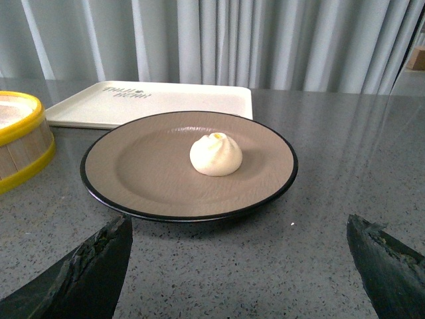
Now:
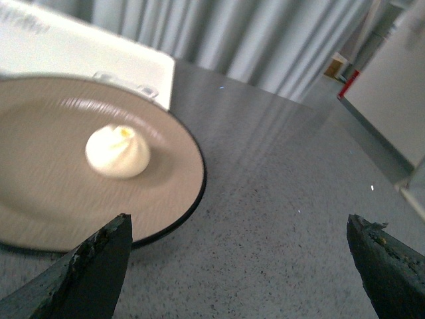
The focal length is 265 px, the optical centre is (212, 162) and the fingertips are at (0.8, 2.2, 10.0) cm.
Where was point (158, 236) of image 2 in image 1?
[260, 205]
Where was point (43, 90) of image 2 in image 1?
[154, 125]
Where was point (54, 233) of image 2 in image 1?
[176, 209]
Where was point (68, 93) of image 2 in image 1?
[171, 125]
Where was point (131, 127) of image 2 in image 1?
[222, 133]
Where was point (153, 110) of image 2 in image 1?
[238, 121]
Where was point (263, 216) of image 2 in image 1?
[372, 198]
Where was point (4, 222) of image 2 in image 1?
[142, 204]
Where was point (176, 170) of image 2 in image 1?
[268, 161]
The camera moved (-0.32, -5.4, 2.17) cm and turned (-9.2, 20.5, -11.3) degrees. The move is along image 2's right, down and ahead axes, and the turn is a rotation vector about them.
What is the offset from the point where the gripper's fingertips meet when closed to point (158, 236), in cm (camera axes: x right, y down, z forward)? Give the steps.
In image 1: (260, 205)
Lens distortion: small
Without the rotation = (260, 205) rotated by (9.2, -20.5, 11.3) degrees = (159, 161)
Parallax in y = 161 - 236 = -75 px
Pixels from centre = 161 - 162 = -1 px
Depth = (focal length * move down - pixels from centre * move ahead) / parallax = (265 * (-5.4) - (-1) * 2.17) / (-75) = (-1431 - (-2.17)) / (-75) = -1428.83 / (-75) = 19.1 cm
Right of the camera = (x - centre x) * depth / focal length = (158 - 212) * 19.1 / 265 = -3.9 cm
Down from the camera = (y - centre y) * depth / focal length = (236 - 162) * 19.1 / 265 = 5.3 cm
Offset = (right, down, depth) - fingertips = (-3.9, 5.3, 19.1) - (0.8, 2.2, 10.0) = (-4.7, 3.1, 9.1) cm
If I closed now, would that point be between the fingertips? no
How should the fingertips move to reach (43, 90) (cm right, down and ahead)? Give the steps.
In image 1: (154, 125)
Lens distortion: small
Without the rotation = (154, 125) rotated by (9.2, -20.5, 11.3) degrees = (52, 47)
Parallax in y = 47 - 90 = -43 px
Pixels from centre = 47 - 162 = -115 px
Depth = (focal length * move down - pixels from centre * move ahead) / parallax = (265 * (-5.4) - (-115) * 2.17) / (-43) = (-1431 - (-249.55)) / (-43) = -1181.45 / (-43) = 27.5 cm
Right of the camera ≈ -17.8 cm
Down from the camera ≈ -7.6 cm
Offset = (right, down, depth) - fingertips = (-17.8, -7.6, 27.5) - (0.8, 2.2, 10.0) = (-18.6, -9.8, 17.5) cm
If I closed now, would that point be between the fingertips? no
